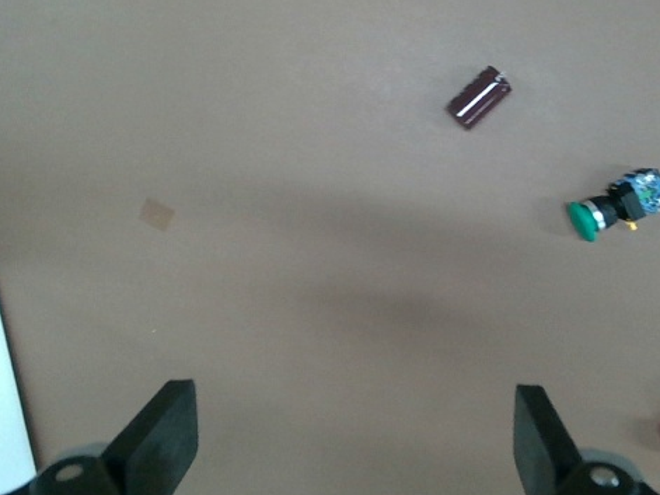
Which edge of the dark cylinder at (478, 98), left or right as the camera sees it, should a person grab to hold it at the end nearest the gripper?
Left
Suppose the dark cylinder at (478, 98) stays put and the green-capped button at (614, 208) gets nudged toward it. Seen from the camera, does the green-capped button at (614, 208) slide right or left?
Left
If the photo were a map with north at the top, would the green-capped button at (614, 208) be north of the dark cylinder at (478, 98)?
No
